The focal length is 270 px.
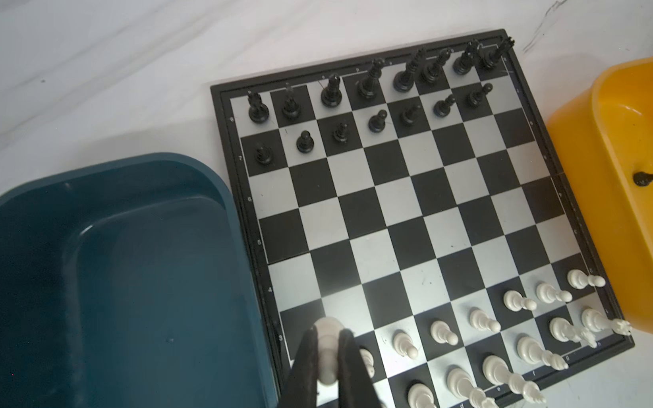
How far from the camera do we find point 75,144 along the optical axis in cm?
24.4

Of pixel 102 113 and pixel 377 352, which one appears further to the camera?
pixel 102 113

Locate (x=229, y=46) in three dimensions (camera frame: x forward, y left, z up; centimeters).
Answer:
(27.4, 10.1, 15.4)

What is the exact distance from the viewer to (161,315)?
0.740 feet

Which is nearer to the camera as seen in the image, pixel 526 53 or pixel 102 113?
pixel 102 113

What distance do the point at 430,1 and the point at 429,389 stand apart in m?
0.377

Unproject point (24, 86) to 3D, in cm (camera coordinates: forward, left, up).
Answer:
(24.7, 28.1, 10.2)

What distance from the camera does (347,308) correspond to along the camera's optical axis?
0.225 meters

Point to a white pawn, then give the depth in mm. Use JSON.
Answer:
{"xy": [327, 358], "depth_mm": 89}

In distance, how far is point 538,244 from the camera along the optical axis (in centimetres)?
25.2

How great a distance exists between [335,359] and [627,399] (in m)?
0.357

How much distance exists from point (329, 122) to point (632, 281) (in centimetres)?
29.7

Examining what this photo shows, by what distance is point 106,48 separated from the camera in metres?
0.261

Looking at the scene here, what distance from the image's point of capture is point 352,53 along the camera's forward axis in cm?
28.7

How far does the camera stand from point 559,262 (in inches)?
9.91

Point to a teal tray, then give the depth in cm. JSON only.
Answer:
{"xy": [13, 217], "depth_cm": 18.0}

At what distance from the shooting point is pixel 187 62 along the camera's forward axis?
0.267m

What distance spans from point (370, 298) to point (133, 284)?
19.8 centimetres

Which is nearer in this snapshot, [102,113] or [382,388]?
[382,388]
